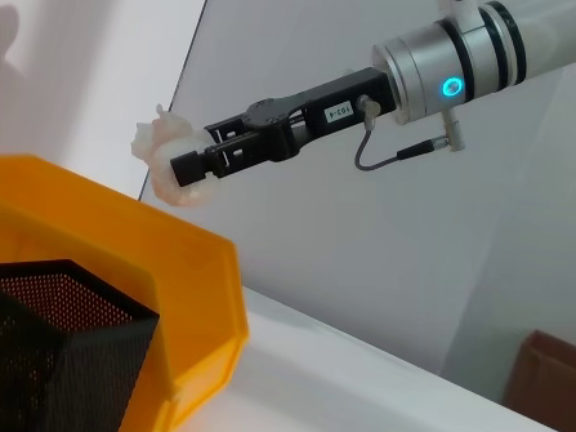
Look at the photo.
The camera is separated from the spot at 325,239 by 0.914 m.
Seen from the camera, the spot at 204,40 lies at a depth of 0.916 m.
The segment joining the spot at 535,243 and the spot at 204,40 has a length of 2.102 m.
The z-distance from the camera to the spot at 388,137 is 0.885 m.
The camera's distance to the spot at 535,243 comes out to 2.771 m.
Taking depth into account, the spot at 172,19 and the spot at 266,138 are 0.359 m apart.
